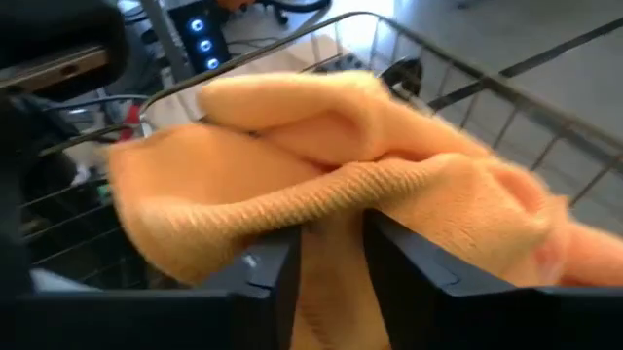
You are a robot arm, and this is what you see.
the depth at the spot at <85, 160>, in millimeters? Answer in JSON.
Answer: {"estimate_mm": 327}
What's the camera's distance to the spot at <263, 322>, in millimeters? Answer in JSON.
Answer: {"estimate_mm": 47}
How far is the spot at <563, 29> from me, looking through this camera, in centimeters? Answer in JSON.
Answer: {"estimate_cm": 179.5}
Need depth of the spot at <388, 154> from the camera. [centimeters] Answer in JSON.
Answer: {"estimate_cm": 11.6}
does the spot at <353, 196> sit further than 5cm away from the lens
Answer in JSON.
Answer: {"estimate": true}
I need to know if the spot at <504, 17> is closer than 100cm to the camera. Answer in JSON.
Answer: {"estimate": false}
